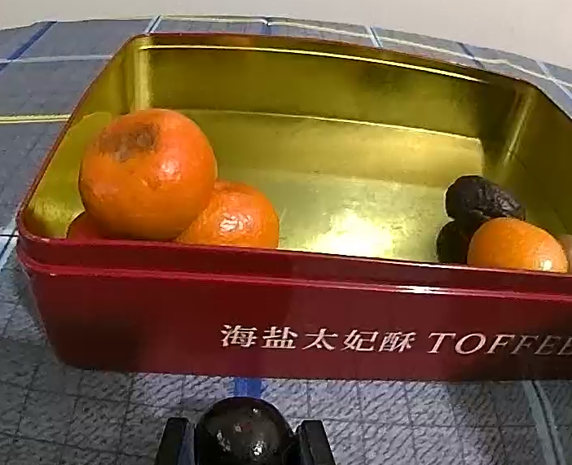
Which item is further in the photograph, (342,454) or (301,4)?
(301,4)

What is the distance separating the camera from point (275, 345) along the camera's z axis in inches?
5.52

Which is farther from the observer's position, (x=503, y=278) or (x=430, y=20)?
(x=430, y=20)

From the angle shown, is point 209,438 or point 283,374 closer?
point 209,438

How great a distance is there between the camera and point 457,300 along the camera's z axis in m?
0.132

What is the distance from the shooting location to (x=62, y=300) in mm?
126

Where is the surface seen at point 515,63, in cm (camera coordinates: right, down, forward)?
(25.1, -19.1, 48.7)

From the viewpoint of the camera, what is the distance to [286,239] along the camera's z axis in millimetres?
203

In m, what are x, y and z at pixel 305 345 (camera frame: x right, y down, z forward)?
(0.006, 0.032, 0.141)

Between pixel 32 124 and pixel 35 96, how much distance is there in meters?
0.044

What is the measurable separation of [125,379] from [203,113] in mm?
177

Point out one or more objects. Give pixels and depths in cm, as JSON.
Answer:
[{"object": "red toffee tin", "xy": [402, 339], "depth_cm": 14.1}, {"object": "shiny dark round fruit", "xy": [244, 459], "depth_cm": 10.1}, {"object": "dark wrinkled fruit", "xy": [484, 201], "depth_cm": 19.9}]

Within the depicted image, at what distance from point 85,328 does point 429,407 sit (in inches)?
4.31

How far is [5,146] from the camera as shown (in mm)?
247

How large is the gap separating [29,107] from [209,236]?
8.10 inches

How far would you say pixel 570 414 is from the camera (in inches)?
5.98

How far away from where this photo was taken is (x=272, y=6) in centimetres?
58.1

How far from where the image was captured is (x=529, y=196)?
0.862ft
